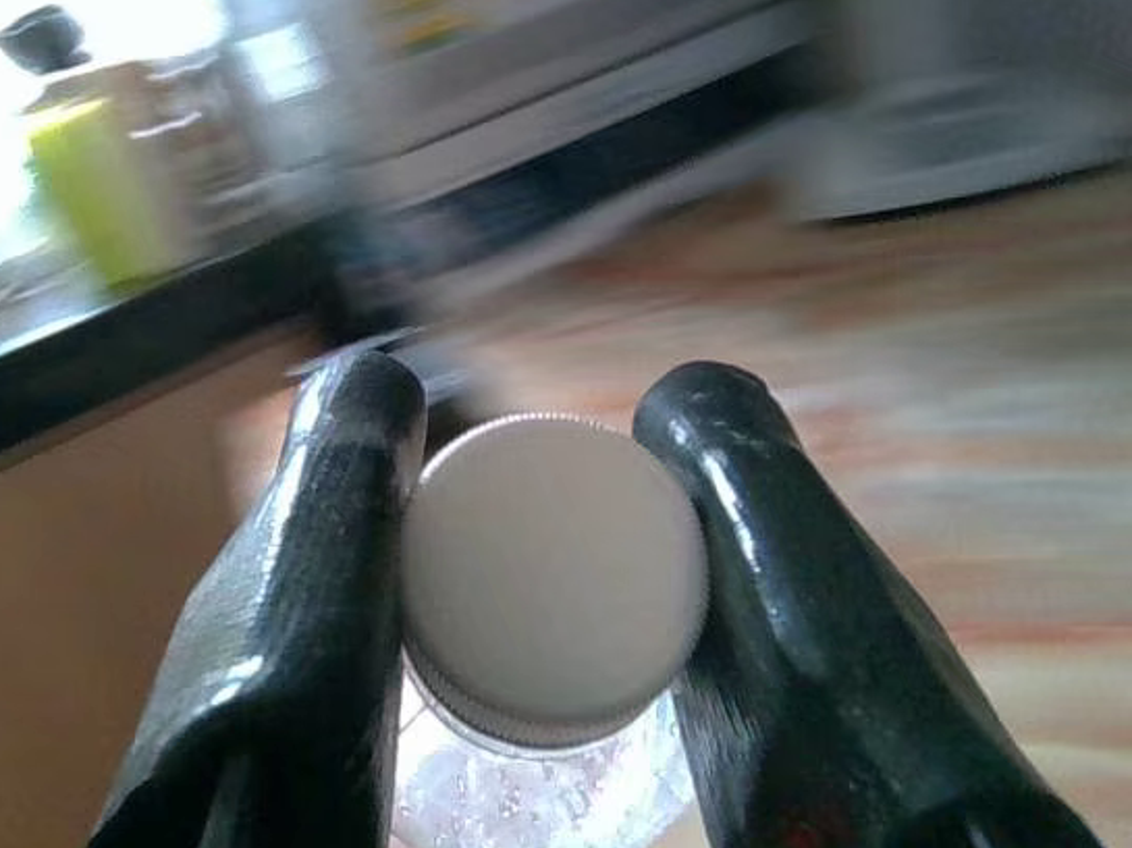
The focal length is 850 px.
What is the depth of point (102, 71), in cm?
90.6
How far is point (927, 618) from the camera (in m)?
0.065
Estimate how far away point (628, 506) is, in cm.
7.8
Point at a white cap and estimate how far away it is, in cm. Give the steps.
Location: (553, 543)
Edge pixels: (554, 416), (554, 747)
Span in pixels = 747 - 416 = 331 px
True span ~ 3.0 cm
Depth = focal length * true span / span in pixels = 850 * 3.0 / 331 = 7.7 cm
